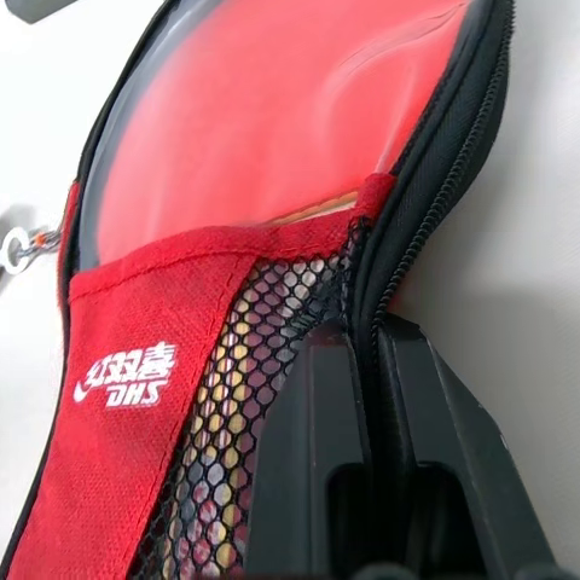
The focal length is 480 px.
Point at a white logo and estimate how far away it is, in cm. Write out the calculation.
Location: (134, 375)
Edges: (123, 352), (125, 405)
Span in the image = sqrt((125 - 123)^2 + (405 - 352)^2) = 53 px
Real span: about 1.4 cm
Distance from the camera = focal length * real span / span in the image = 480 * 1.4 / 53 = 12.7 cm
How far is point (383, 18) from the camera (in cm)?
12.6
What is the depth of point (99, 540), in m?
0.103
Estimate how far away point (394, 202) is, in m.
0.087
